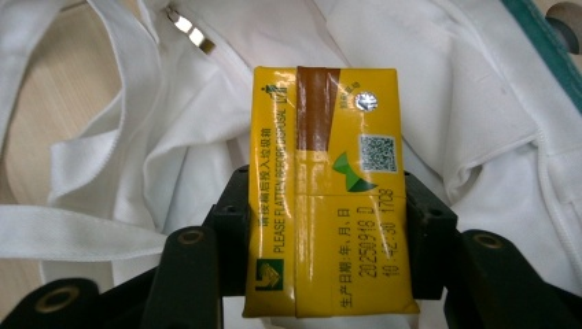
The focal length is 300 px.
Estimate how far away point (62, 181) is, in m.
0.14
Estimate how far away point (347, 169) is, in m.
0.08
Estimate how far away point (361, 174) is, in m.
0.08
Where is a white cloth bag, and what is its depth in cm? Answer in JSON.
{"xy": [492, 121], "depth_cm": 14.9}
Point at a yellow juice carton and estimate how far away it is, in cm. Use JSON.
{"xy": [328, 255], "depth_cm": 7.3}
